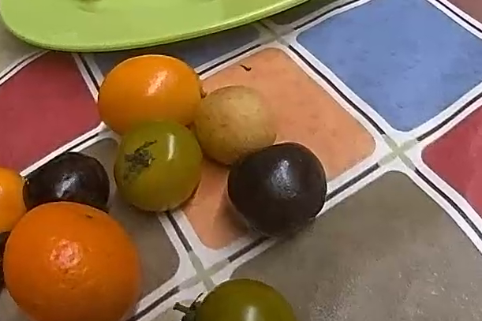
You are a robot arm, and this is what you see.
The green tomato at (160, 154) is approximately 2.7 centimetres in width.
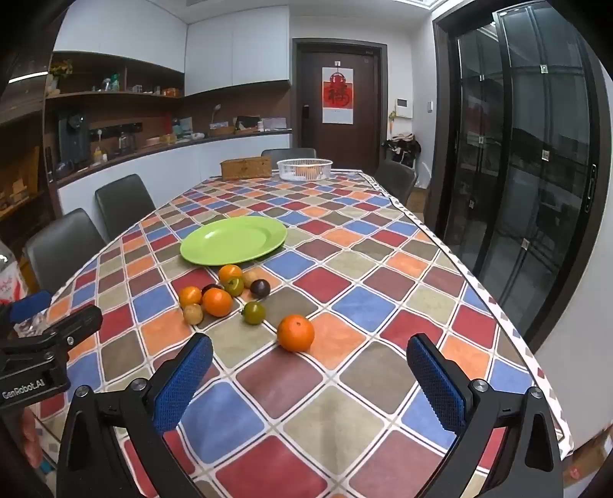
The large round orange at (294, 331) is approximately 3.9 centimetres in width.
